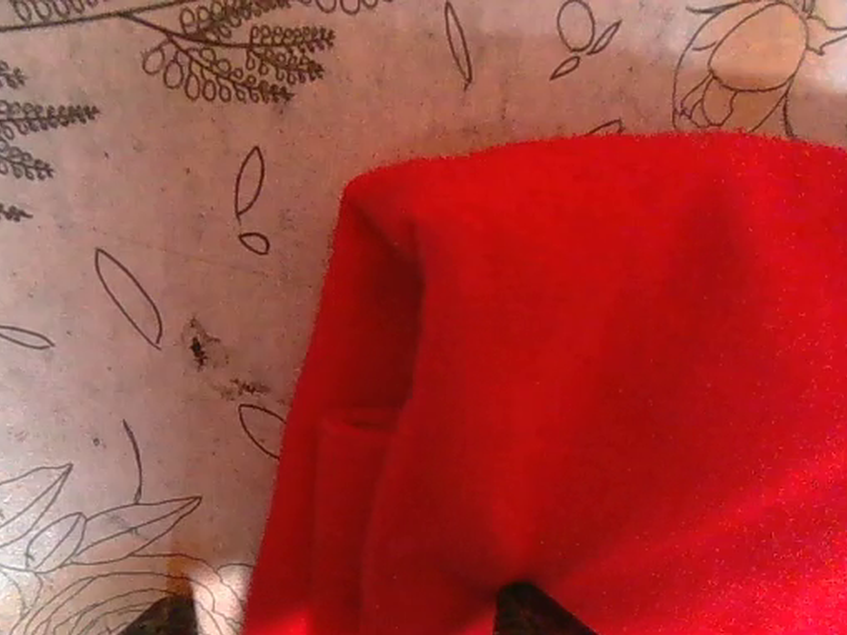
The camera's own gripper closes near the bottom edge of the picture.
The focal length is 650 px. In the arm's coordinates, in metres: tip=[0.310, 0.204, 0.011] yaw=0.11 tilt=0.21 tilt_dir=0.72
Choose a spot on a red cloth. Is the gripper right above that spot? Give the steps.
Red cloth: at (583, 383)
Going straight down, the gripper lands at: (348, 621)
Gap right in the picture ≈ 0.029 m
Gap up in the picture ≈ 0.037 m
Picture right, in the arm's axes = (cos(yaw), sin(yaw)) = (cos(0.11), sin(0.11)) = (0.994, 0.110)
Picture up, in the arm's axes = (-sin(yaw), cos(yaw)) = (-0.110, 0.994)
Move = gap right × picture right + gap up × picture up = 0.029 × (0.994, 0.110) + 0.037 × (-0.110, 0.994) = (0.025, 0.040) m
Goal = tip + move = (0.310, 0.204) + (0.025, 0.040) = (0.335, 0.244) m
Distance to move = √(0.025² + 0.040²) = 0.047 m
Lined up (within 0.02 m)? 0.047 ≥ 0.02, so no
